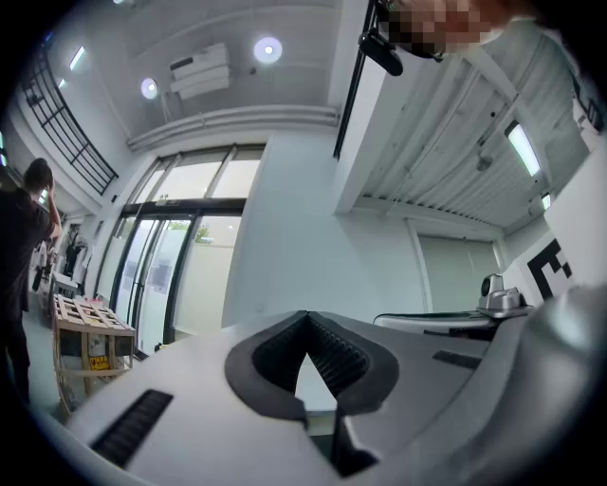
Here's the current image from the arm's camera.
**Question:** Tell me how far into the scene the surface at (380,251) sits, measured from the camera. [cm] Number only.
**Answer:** 162.5

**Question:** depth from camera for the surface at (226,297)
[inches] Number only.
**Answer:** 49.5

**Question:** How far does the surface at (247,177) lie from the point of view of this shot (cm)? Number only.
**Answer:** 244.2

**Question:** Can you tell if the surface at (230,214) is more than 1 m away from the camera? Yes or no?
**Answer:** yes

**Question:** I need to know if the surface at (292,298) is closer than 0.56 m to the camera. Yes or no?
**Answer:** no

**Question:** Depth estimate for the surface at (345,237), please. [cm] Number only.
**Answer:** 165.7

